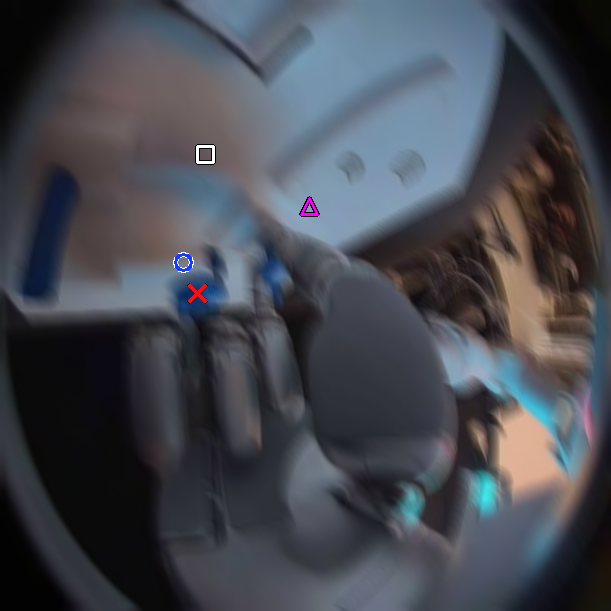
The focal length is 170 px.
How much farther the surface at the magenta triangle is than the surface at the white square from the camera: 6 cm.
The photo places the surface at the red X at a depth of 17 cm.
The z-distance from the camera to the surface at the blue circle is 13 cm.
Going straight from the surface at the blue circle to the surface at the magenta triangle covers 11 cm.
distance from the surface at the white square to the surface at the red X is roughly 13 cm
